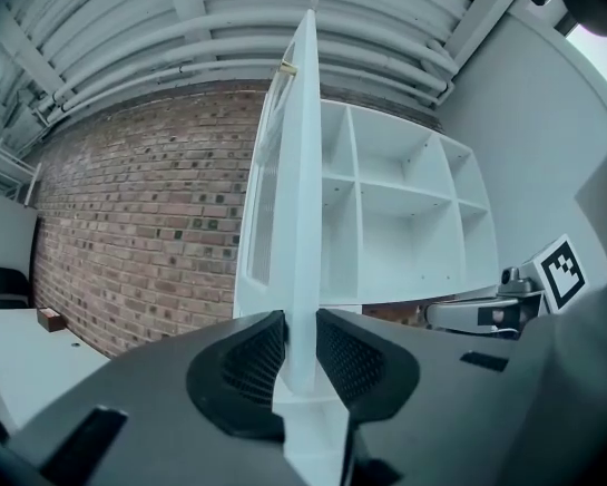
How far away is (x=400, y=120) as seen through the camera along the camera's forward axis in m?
0.507

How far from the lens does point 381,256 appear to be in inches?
26.27

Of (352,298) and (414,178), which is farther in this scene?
(414,178)

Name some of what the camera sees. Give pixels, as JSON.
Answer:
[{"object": "door", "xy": [300, 171]}]

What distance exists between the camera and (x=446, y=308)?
151mm

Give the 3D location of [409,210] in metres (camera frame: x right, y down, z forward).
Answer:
(0.424, -0.126, 0.605)

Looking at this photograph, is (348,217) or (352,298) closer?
(352,298)

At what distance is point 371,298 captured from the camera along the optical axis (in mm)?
397

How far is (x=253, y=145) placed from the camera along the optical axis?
73.6 centimetres

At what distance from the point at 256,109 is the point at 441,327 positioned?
114.3 cm

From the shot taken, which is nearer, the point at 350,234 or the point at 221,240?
the point at 350,234

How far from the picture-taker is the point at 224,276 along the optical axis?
0.636 meters

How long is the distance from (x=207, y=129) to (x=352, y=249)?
954 millimetres

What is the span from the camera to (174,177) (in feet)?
2.179

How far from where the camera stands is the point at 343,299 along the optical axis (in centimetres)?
38.0

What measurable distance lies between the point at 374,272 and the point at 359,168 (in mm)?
462

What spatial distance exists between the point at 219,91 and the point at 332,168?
953 millimetres

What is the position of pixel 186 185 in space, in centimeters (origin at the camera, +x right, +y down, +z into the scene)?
(-55.5, -26.7, 66.7)
